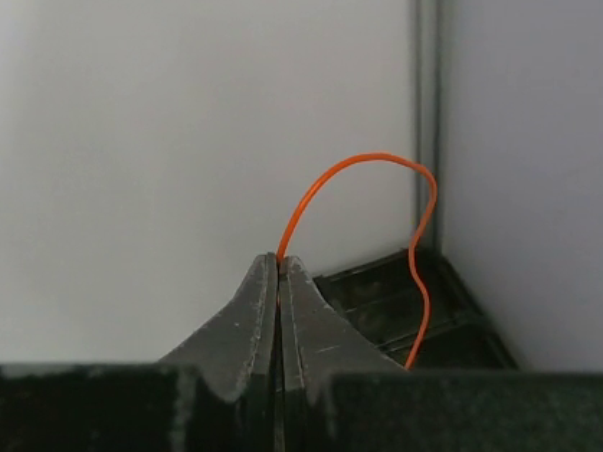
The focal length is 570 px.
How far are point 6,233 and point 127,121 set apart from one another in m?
0.160

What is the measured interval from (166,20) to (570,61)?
1.052 ft

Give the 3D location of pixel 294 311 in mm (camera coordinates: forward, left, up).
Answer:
(106, 1, -16)

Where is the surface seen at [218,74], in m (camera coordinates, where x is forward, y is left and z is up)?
(0.509, 0.077, 0.139)

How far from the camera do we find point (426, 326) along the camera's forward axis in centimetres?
68.5

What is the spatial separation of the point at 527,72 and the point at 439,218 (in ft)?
0.972

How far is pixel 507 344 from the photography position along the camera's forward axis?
703mm

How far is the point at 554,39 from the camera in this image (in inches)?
16.97

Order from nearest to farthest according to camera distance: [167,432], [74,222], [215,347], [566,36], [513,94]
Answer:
[167,432] < [215,347] < [566,36] < [513,94] < [74,222]

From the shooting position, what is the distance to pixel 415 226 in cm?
77.7

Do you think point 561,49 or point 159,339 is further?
point 159,339

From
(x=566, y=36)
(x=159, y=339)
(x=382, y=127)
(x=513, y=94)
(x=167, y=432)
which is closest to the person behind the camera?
(x=167, y=432)

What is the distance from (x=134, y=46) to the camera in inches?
18.10

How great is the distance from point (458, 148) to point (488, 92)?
10.4cm

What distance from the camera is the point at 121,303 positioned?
642mm

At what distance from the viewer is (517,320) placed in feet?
2.178

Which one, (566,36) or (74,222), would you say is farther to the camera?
(74,222)

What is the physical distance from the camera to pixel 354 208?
2.305 ft

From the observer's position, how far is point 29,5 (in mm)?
405

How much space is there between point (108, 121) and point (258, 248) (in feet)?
0.826

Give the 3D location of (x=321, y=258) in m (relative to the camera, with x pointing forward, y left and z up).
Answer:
(0.739, -0.026, -0.042)

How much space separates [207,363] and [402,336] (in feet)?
2.029

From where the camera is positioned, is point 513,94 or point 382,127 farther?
point 382,127
